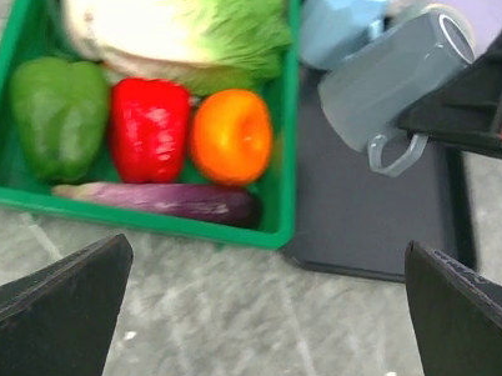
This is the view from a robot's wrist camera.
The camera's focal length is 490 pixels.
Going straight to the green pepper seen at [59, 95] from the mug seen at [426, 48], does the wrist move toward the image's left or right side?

left

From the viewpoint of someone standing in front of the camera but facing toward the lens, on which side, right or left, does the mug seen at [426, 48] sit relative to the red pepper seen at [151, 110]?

left

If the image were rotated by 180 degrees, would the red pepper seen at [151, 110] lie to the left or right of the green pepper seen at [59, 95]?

left

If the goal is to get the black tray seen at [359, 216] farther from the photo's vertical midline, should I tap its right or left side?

left

